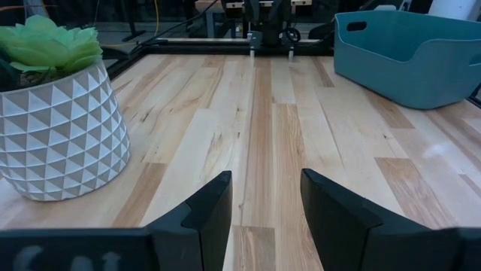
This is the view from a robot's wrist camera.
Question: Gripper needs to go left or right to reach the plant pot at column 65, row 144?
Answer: left

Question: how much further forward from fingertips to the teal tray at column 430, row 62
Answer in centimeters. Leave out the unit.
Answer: 28.9

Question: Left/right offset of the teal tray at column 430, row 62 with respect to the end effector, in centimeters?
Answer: 27.5 right

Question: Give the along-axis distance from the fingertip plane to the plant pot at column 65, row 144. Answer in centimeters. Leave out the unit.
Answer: 12.0

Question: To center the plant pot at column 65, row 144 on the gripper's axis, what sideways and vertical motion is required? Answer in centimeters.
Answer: 18.3 left, 3.0 down

